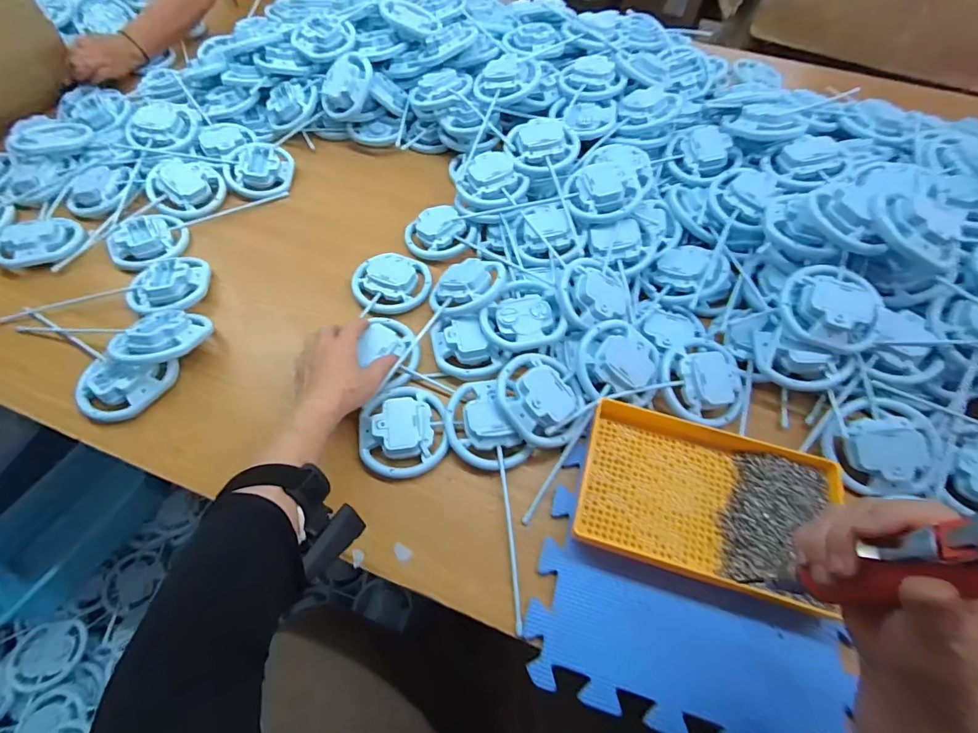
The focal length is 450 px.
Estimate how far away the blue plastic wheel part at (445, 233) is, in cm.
64.2
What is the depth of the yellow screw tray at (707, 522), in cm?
44.9
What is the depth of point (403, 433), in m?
0.471
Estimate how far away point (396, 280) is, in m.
0.582
